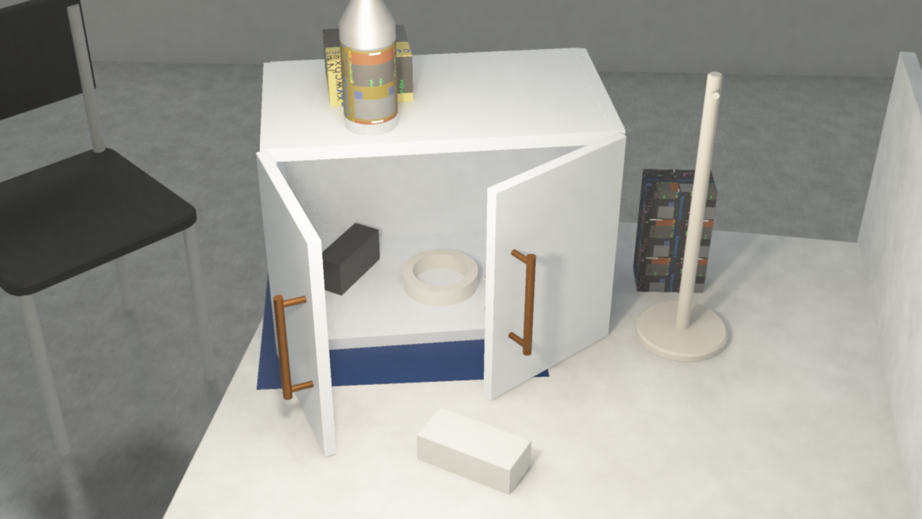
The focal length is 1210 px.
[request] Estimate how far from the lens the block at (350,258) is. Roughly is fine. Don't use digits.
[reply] One hundred sixty-five centimetres
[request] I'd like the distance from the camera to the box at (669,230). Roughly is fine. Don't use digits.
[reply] One hundred sixty-three centimetres
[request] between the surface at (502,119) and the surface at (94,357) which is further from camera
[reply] The surface at (94,357)
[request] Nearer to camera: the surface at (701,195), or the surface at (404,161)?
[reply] The surface at (701,195)
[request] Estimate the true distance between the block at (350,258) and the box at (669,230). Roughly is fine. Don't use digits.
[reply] Forty-three centimetres
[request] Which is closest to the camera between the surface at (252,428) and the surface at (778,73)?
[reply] The surface at (252,428)
